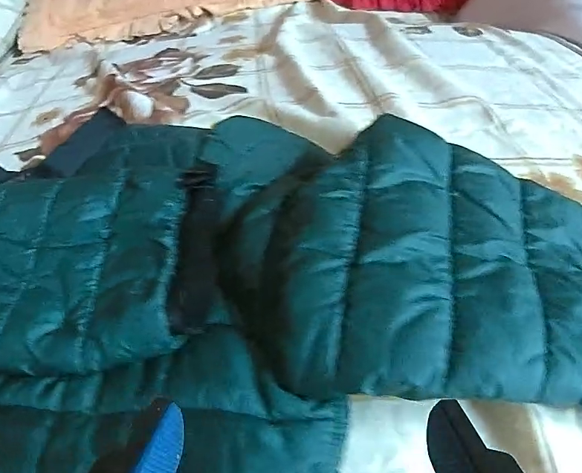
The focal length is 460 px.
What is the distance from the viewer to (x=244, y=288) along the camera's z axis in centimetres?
21.2

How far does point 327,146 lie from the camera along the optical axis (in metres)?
0.342

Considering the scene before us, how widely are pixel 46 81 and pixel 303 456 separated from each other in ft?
2.064

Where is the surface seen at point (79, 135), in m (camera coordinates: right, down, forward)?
(-0.165, -0.082, 0.326)

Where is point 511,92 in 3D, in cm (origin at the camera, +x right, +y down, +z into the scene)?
(22.9, -15.7, 42.6)

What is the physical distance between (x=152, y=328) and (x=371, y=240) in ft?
0.336

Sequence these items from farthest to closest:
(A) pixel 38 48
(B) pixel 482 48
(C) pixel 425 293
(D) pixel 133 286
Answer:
(A) pixel 38 48, (B) pixel 482 48, (D) pixel 133 286, (C) pixel 425 293

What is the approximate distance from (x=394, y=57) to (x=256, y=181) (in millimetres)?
304

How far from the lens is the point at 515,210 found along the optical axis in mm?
234

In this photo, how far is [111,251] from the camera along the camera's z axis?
0.226 meters

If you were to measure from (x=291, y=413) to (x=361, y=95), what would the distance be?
32.4 cm

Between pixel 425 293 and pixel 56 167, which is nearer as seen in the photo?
pixel 425 293

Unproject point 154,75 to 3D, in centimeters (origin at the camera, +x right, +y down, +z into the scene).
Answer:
(-16.2, -19.7, 51.2)

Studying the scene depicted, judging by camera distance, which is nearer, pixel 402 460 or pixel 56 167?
pixel 402 460

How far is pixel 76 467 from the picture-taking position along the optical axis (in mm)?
158

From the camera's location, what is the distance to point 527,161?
336mm

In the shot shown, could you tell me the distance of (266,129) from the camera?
31.2 centimetres

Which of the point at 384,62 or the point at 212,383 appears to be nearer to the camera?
the point at 212,383

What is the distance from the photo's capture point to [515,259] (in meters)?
0.203

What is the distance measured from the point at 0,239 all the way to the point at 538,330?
0.291 meters

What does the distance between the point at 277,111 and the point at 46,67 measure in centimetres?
47.6

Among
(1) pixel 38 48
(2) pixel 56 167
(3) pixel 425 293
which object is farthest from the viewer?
(1) pixel 38 48

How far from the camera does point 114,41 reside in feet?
2.779
